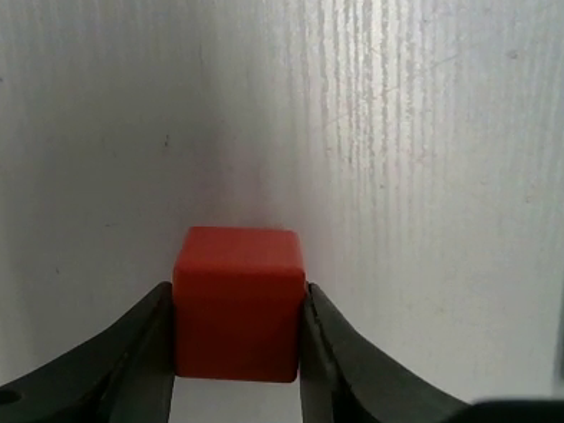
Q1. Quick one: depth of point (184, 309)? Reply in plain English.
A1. I'd say 130 mm.

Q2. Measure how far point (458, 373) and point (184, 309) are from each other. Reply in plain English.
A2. About 98 mm.

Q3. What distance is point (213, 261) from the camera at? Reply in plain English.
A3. That's 132 mm.

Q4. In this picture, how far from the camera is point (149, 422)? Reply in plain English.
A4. It's about 105 mm away.

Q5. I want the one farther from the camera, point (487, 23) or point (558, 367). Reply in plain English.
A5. It would be point (558, 367).

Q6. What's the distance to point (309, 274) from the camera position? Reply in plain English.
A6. About 167 mm from the camera.

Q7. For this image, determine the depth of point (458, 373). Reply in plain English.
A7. Approximately 179 mm.

